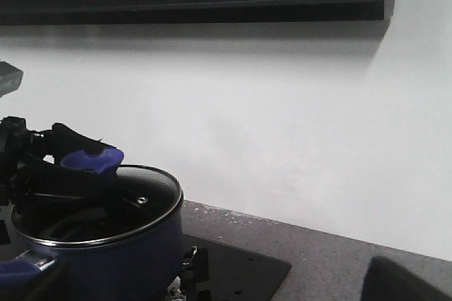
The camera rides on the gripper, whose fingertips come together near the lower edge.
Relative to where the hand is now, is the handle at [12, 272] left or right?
left
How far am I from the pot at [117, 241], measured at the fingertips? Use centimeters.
Roughly 24.9 cm.
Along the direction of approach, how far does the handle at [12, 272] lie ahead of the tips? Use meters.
Roughly 0.186 m.
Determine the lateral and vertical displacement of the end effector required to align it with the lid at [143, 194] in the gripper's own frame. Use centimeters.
Left 7.6 cm, down 9.0 cm.
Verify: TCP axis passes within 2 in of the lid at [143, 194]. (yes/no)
no
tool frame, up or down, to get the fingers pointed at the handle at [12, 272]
Down.
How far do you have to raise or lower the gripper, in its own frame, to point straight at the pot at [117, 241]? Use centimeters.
Down 10.1 cm.
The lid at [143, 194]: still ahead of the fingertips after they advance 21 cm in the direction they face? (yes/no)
yes
